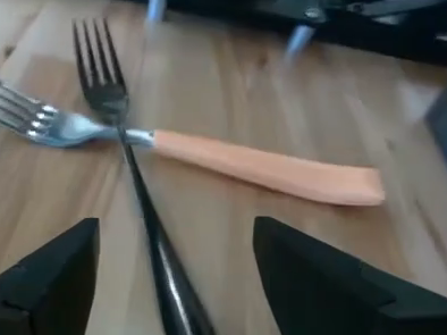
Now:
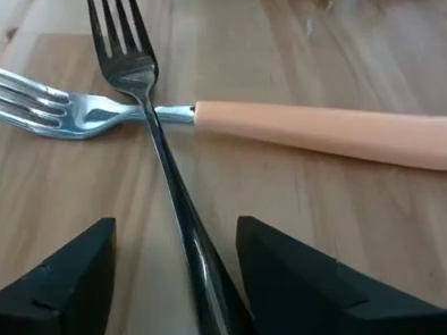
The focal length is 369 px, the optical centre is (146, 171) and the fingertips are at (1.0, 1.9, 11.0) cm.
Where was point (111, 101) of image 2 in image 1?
[90, 120]
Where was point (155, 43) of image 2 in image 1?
[128, 78]
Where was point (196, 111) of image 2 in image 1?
[154, 137]
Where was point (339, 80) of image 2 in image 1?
[265, 125]
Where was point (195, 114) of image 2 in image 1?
[153, 139]
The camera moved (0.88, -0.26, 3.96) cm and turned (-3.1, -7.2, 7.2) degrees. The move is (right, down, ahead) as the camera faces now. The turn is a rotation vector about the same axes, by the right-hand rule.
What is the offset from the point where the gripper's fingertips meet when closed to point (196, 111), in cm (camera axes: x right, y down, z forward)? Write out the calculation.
Same point in image 1: (154, 137)
Lens distortion: too large to triangulate
Depth by eye ~ 11.9 cm
Right of the camera = (x - centre x) * depth / focal length = (196 - 146) * 11.9 / 369 = 1.6 cm
Down from the camera = (y - centre y) * depth / focal length = (111 - 171) * 11.9 / 369 = -1.9 cm
Offset = (right, down, depth) - fingertips = (1.6, -1.9, 11.9) - (1.0, 1.9, 11.0) = (0.6, -3.8, 0.9) cm
Would closing now pinch that exact spot? no
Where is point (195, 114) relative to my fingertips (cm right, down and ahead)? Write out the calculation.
Same point in image 1: (153, 139)
Lens distortion: small
Corrected for the turn = (153, 139) rotated by (3.1, 7.2, -7.2) degrees = (194, 115)
Disparity in x = 194 - 195 = -1 px, too small to triangulate
Depth by eye ~ 11.9 cm
Right of the camera = (x - centre x) * depth / focal length = (195 - 146) * 11.9 / 369 = 1.6 cm
Down from the camera = (y - centre y) * depth / focal length = (114 - 171) * 11.9 / 369 = -1.8 cm
Offset = (right, down, depth) - fingertips = (1.6, -1.8, 11.9) - (1.0, 1.9, 11.0) = (0.6, -3.7, 0.9) cm
Would closing now pinch that exact spot? no
